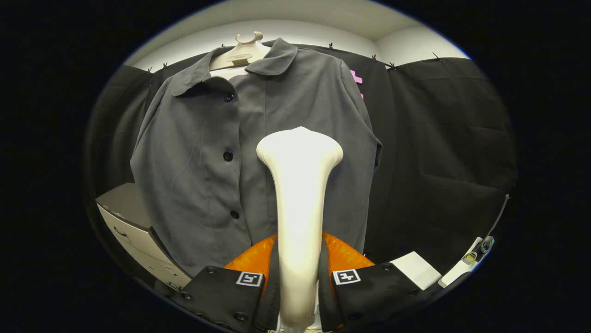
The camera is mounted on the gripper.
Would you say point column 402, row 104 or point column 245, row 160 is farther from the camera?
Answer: Point column 402, row 104 is farther.
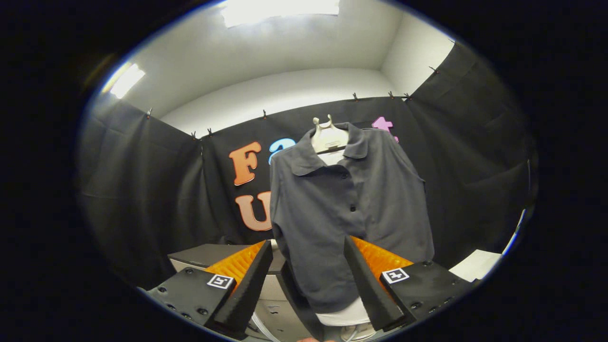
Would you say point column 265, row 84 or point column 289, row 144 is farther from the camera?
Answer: Point column 265, row 84 is farther.
